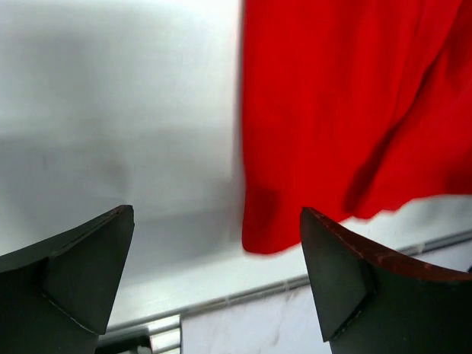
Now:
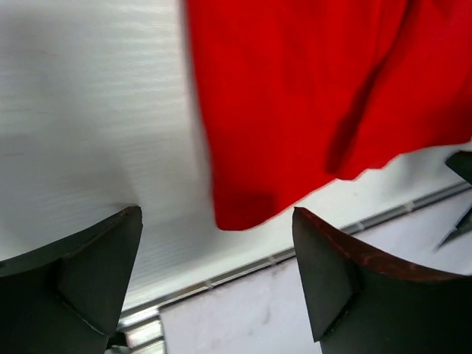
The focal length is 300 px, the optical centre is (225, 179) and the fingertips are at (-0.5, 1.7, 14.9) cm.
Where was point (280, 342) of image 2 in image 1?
out of view
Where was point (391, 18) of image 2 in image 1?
[409, 88]
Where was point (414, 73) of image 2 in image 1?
[428, 132]
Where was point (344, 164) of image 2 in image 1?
[361, 203]
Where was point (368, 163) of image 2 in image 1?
[384, 204]
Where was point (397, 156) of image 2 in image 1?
[409, 203]
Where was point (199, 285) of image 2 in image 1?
[219, 300]
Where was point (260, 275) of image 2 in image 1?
[274, 297]
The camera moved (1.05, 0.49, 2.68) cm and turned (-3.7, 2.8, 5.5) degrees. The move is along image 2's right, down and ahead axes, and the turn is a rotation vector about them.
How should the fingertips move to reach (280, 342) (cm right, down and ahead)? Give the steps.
Match in image 1: out of view, so can't triangulate
Estimated depth ≈ 33.6 cm
Right of the camera ≈ 6.2 cm
Down from the camera ≈ 18.5 cm
Offset = (right, down, depth) − fingertips = (6.2, 18.5, 33.6) − (-0.5, 1.7, 14.9) = (6.7, 16.8, 18.7) cm
Would closing now pinch that exact spot? no
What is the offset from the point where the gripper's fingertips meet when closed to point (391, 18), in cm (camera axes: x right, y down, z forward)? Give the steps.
Match in image 1: (409, 88)
Lens distortion: small
Without the rotation = (409, 88) rotated by (3.7, -2.8, -5.5) degrees = (383, 53)
Disparity in y = 53 − 18 = 35 px
Pixels from centre = 53 − 179 = -126 px
Depth = (focal length × move down − pixels from centre × move ahead) ÷ disparity = (300 × 0.49 − (-126) × 2.68) ÷ 35 = (147 − (-337.68)) ÷ 35 = 484.68 ÷ 35 = 13.8 cm
Right of the camera ≈ 7.7 cm
Down from the camera ≈ -7.5 cm
Offset = (right, down, depth) − fingertips = (7.7, -7.5, 13.8) − (-0.5, 1.7, 14.9) = (8.2, -9.2, -1.1) cm
Would closing now pinch that exact spot? no
